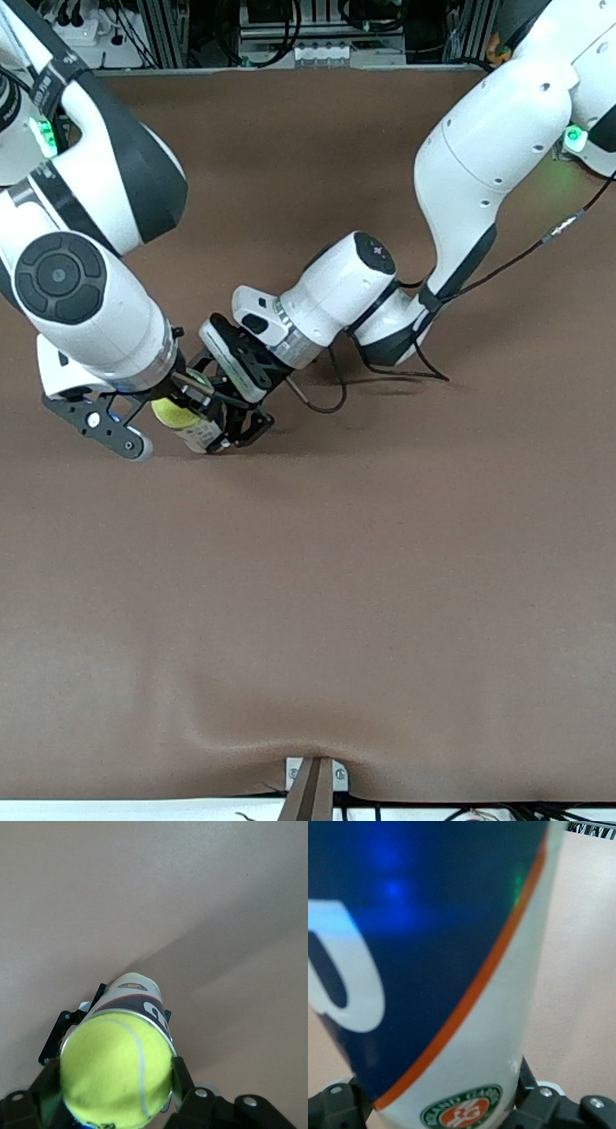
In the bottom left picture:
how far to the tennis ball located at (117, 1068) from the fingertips 3.6 centimetres
